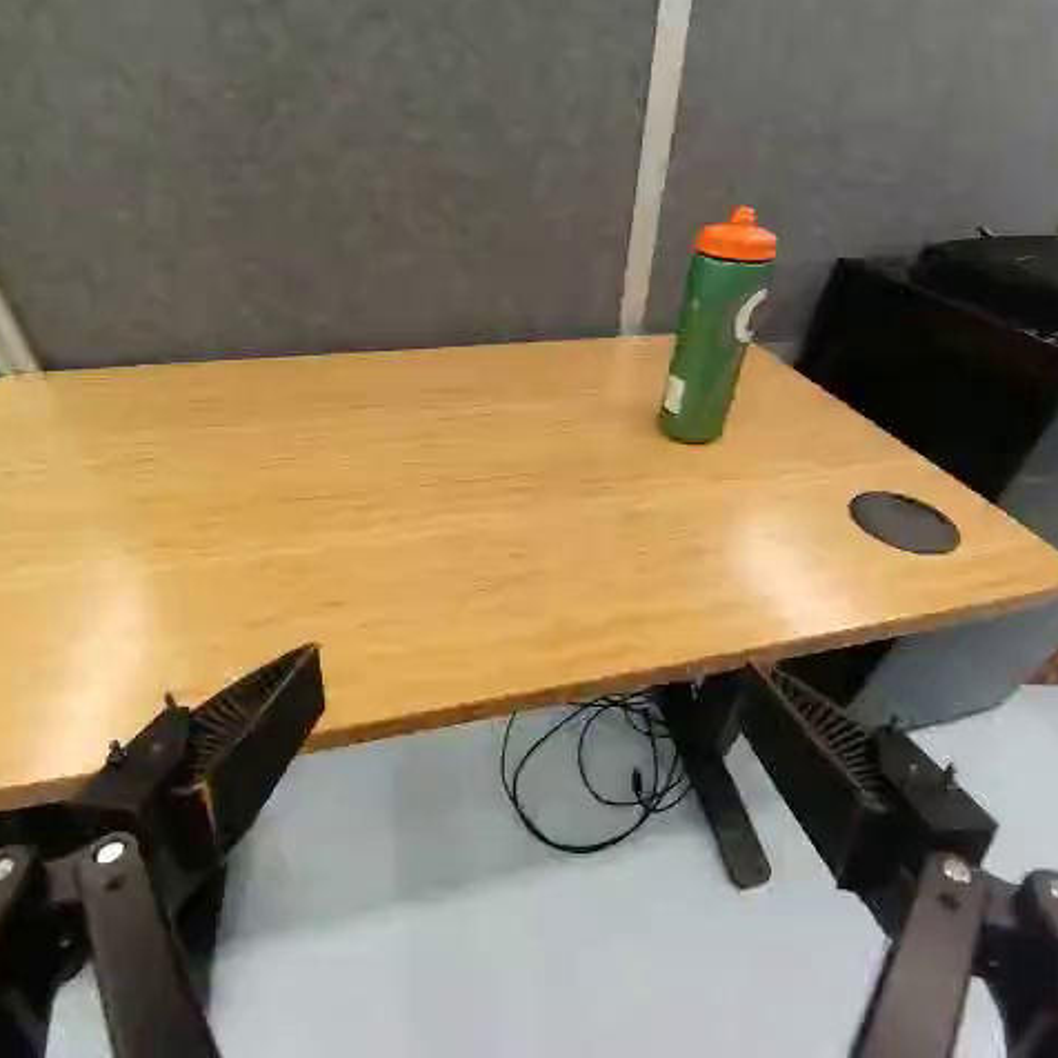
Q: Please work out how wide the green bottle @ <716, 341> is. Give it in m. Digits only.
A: 0.072
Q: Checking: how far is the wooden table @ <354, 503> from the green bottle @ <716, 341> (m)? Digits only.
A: 0.380
